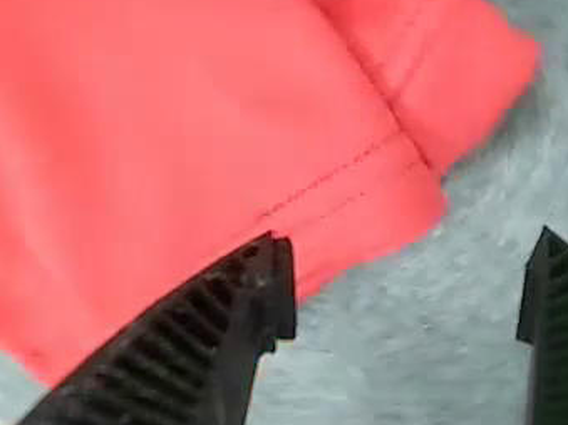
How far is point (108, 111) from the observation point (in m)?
0.192

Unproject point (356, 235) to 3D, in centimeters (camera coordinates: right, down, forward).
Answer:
(1.7, 0.5, 18.4)

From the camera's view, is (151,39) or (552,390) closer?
(552,390)

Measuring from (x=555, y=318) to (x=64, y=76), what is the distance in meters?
0.133

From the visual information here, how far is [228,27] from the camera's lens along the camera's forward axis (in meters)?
0.170

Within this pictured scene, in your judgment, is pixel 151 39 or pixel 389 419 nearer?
pixel 151 39

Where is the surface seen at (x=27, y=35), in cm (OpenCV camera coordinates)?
(-6.1, -4.2, 18.5)

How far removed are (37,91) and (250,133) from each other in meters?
0.055

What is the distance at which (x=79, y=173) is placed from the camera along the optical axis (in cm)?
20.1

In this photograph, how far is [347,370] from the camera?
236 millimetres

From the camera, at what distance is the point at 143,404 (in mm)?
97

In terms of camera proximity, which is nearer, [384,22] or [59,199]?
[384,22]

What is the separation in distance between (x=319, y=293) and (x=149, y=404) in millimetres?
128

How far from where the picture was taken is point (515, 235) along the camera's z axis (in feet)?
0.665

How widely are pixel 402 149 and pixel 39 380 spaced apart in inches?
5.69

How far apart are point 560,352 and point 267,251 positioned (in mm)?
52

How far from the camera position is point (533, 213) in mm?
198

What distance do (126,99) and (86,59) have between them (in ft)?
0.044

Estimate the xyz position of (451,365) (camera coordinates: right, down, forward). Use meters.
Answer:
(0.050, 0.046, 0.230)

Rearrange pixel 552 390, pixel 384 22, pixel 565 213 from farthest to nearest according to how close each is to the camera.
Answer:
1. pixel 565 213
2. pixel 384 22
3. pixel 552 390

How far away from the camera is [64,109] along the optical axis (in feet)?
0.634

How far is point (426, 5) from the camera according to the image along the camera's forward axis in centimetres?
15.2

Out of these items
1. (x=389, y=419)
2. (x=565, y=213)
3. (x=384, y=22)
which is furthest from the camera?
(x=389, y=419)
